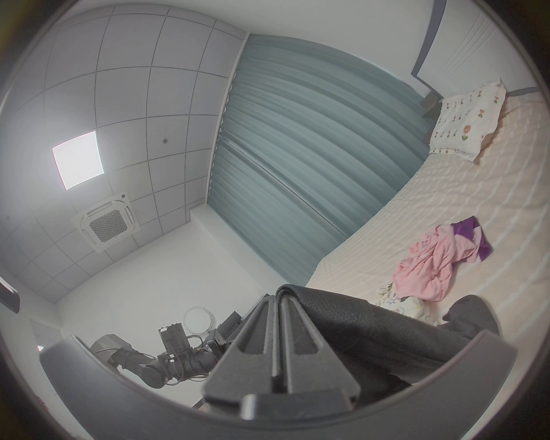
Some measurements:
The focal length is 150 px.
The camera sees the spot at pixel [245, 260] at a depth of 2.82 m.
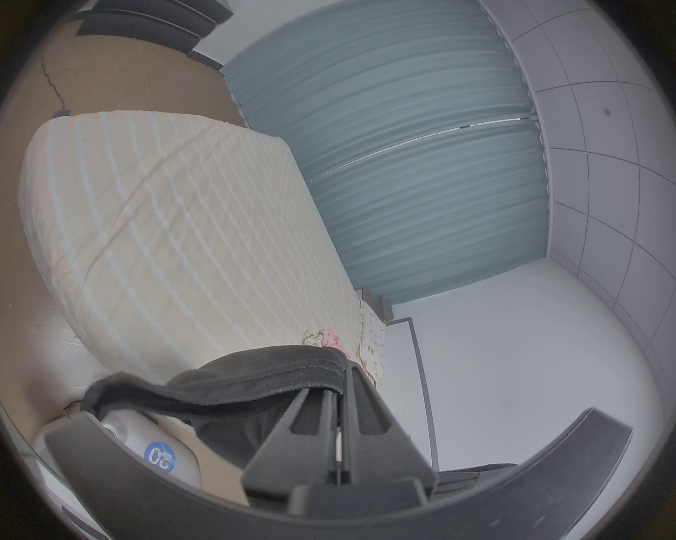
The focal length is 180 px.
The camera sees the spot at pixel [381, 320] at a depth of 2.01 m.
